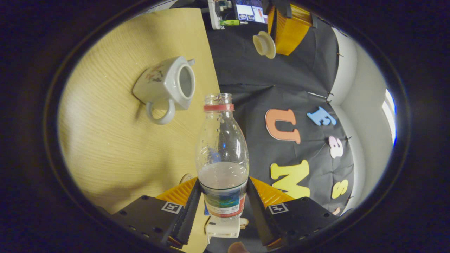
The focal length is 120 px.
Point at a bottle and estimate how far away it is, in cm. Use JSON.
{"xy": [220, 149], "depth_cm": 10.3}
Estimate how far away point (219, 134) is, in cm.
10.3
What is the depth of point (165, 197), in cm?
8.4
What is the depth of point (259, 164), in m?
0.677
